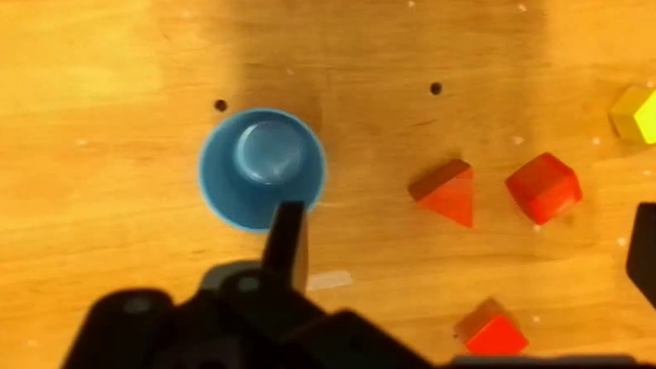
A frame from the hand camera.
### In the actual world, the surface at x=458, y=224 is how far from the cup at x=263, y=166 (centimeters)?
Straight-line distance, the surface at x=458, y=224 to the cup at x=263, y=166: 15.9 centimeters.

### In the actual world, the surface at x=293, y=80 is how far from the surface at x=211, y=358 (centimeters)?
Straight-line distance, the surface at x=293, y=80 to the surface at x=211, y=358: 35.6 centimeters.

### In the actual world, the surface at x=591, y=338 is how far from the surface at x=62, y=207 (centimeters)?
Straight-line distance, the surface at x=591, y=338 to the surface at x=62, y=207: 43.6 centimeters.

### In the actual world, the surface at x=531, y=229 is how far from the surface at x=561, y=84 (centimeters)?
Straight-line distance, the surface at x=531, y=229 to the surface at x=561, y=84: 11.6 centimeters.

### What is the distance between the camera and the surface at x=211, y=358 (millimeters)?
The surface at x=211, y=358 appears at a camera distance of 115 millimeters.

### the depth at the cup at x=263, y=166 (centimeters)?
The z-distance from the camera to the cup at x=263, y=166 is 46.3 centimeters.

